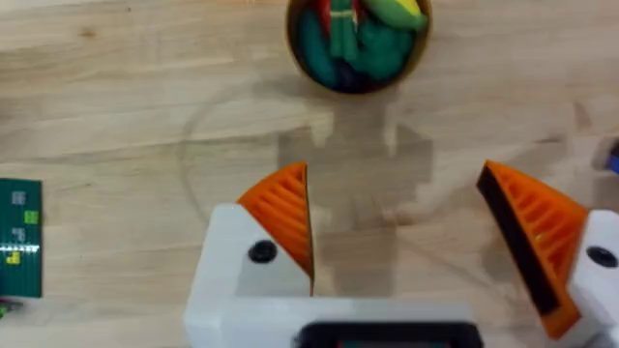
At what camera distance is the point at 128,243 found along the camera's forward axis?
45.5 centimetres

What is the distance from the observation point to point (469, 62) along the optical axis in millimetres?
433

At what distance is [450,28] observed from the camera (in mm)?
433

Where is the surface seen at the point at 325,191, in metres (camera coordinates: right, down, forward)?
(0.024, 0.018, 0.441)

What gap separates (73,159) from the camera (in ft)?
1.488

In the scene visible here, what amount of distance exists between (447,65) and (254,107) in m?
0.244

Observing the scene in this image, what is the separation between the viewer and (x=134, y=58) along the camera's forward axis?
448 mm

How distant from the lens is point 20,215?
17.80 inches

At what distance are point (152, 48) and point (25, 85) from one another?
170 millimetres

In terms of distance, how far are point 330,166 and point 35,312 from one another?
1.397 feet

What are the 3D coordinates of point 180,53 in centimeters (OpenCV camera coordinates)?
(-16.0, -15.7, 44.6)

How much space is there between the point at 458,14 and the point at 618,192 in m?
0.290

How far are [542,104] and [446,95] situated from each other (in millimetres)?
114

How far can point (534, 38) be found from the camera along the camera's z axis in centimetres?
42.8

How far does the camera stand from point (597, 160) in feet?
1.394

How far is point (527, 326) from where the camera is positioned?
435 mm

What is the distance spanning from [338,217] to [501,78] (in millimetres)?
261

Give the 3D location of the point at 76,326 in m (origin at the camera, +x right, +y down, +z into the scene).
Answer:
(-0.297, 0.192, 0.455)
